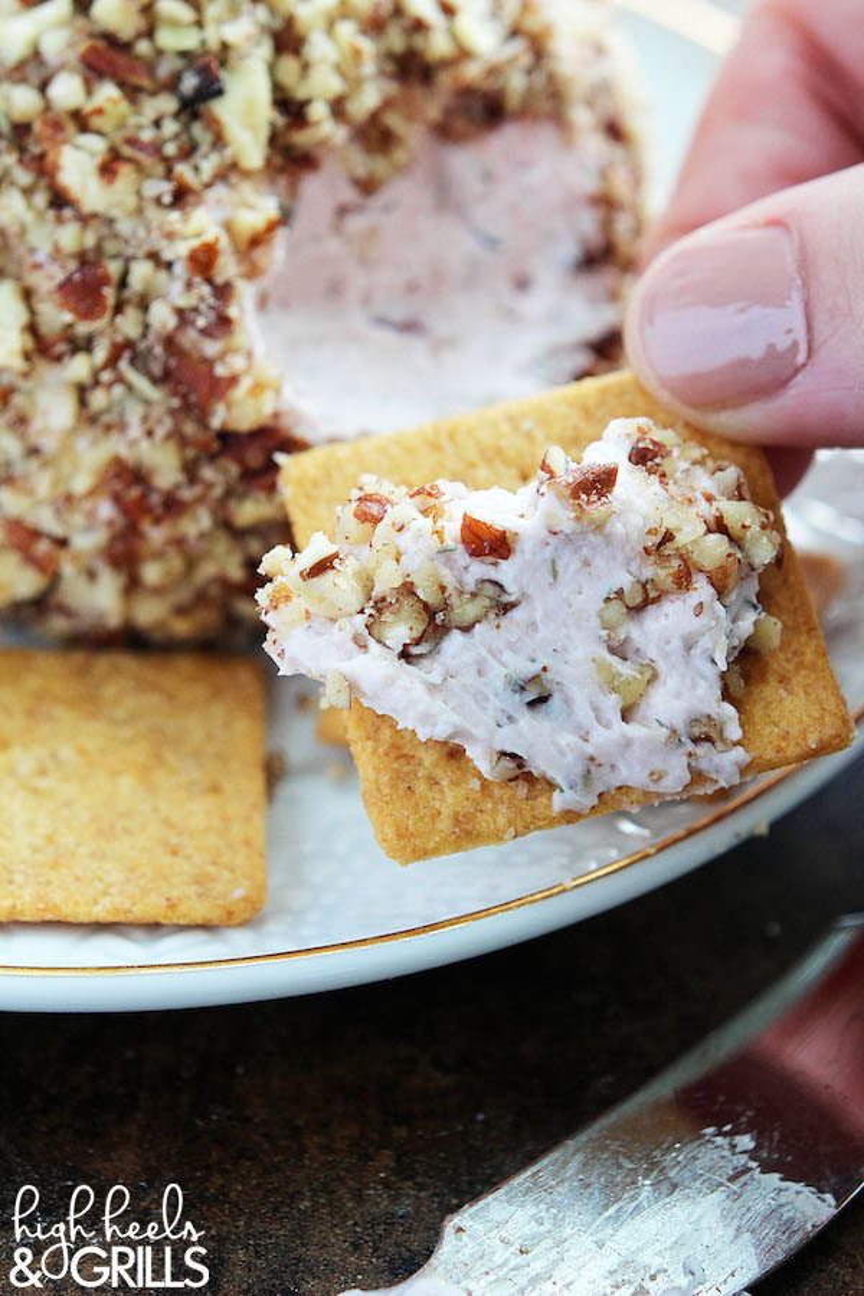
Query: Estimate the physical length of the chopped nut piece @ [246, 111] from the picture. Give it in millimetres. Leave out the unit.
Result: 11
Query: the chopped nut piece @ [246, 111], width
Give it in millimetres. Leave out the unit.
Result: 6
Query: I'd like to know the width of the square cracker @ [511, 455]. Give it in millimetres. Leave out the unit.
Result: 43
